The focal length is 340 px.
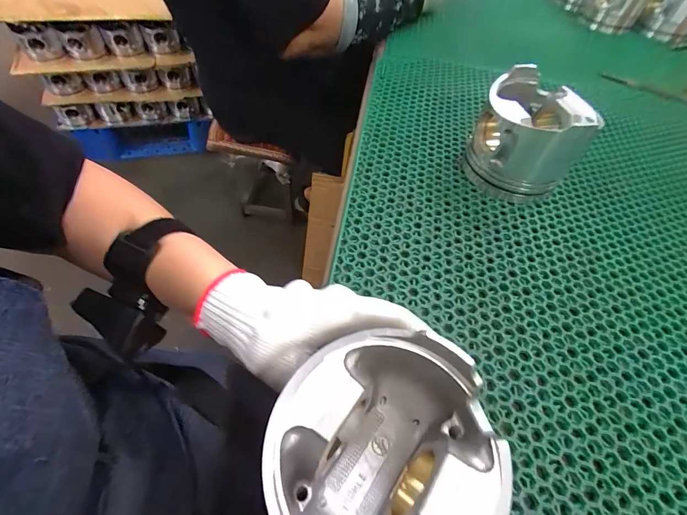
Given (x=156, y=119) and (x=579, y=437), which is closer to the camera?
(x=579, y=437)

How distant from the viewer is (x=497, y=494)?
0.153 m

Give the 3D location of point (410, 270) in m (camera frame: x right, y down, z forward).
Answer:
(0.064, 0.012, 0.327)

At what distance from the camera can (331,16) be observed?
55.0 centimetres

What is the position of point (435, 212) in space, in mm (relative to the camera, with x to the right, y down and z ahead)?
(100, -49, 375)

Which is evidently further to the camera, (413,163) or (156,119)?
(156,119)

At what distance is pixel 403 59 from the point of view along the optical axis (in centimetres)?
56.6

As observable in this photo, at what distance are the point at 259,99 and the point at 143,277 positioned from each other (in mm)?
658

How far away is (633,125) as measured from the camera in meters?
0.543

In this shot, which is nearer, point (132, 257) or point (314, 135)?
point (132, 257)

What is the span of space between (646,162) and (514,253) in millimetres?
352

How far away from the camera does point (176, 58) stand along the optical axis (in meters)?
1.082

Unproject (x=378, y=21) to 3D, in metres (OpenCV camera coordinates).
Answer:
(0.061, -0.407, 0.591)

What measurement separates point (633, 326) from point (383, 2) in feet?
1.969

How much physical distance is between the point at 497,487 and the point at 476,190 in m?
0.314

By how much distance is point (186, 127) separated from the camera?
1284 mm

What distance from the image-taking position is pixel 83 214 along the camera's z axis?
0.255m

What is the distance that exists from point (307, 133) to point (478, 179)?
0.555 meters

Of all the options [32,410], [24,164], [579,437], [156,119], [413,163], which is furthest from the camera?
[156,119]

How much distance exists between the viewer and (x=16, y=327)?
0.177 meters

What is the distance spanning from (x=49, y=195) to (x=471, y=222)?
0.366 meters

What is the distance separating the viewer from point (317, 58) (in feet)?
2.066

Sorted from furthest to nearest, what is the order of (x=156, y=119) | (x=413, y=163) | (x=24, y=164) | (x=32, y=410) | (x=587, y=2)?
(x=156, y=119)
(x=587, y=2)
(x=413, y=163)
(x=24, y=164)
(x=32, y=410)
